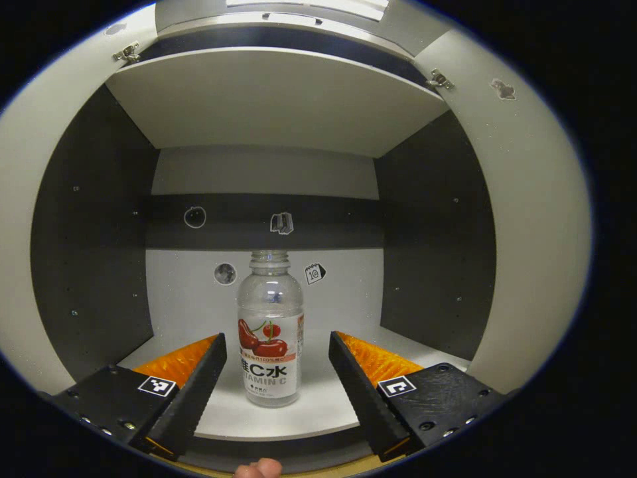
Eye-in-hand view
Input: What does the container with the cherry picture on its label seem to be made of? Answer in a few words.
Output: Clear plastic
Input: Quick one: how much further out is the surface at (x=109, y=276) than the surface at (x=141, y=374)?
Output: Around 11.6 centimeters.
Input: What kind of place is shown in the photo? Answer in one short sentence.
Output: It shows the inside of an open cabinet with white and dark grey panels.
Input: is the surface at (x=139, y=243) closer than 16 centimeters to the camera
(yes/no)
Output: No.
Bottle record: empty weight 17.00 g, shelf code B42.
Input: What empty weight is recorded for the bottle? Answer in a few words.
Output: 17.00 g
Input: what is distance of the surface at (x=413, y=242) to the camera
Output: Around 35.1 centimeters.
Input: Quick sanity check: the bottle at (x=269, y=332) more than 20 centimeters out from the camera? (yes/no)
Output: No.
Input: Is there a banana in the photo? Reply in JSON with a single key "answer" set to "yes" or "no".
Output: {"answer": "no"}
